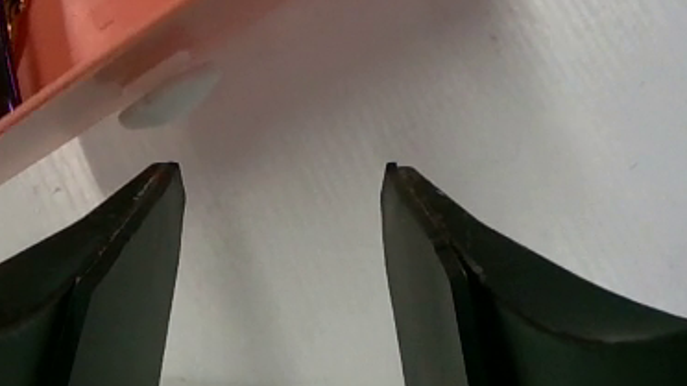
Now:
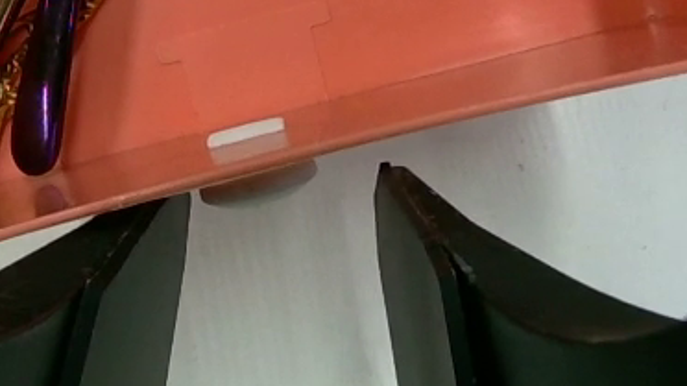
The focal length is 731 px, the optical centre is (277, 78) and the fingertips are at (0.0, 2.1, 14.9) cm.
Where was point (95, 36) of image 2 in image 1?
[35, 22]
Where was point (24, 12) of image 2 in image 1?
out of view
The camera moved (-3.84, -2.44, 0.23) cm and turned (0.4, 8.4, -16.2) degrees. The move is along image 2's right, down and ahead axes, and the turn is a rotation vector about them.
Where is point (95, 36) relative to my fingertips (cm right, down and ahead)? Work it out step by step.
In image 1: (35, 22)
Lens distortion: small
With the camera's turn undone = (35, 22) rotated by (-0.4, -8.4, 16.2) degrees = (-62, -61)
Shift in x = -62 - 95 = -157 px
Pixels from centre = -62 - 277 = -339 px
Depth = (focal length × move right - pixels from centre × move ahead) / shift = (731 × (-3.84) - (-339) × 0.23) / (-157) = (-2807.04 - (-77.97)) / (-157) = -2729.07 / (-157) = 17.4 cm
Right of the camera = (x - centre x) × depth / focal length = (95 - 277) × 17.4 / 731 = -4.3 cm
Down from the camera = (y - centre y) × depth / focal length = (36 - 78) × 17.4 / 731 = -1.0 cm
Offset = (right, down, depth) - fingertips = (-4.3, -1.0, 17.4) - (0.0, 2.1, 14.9) = (-4.3, -3.1, 2.5) cm
Would closing now pinch that exact spot? no
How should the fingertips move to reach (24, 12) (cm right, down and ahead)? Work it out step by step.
In image 1: out of view, so can't triangulate
Depth ≈ 16.4 cm
Right of the camera = (x - centre x) × depth / focal length = (24 - 277) × 16.4 / 731 = -5.7 cm
Down from the camera = (y - centre y) × depth / focal length = (12 - 78) × 16.4 / 731 = -1.5 cm
Offset = (right, down, depth) - fingertips = (-5.7, -1.5, 16.4) - (0.0, 2.1, 14.9) = (-5.7, -3.6, 1.5) cm
Would closing now pinch that exact spot? no
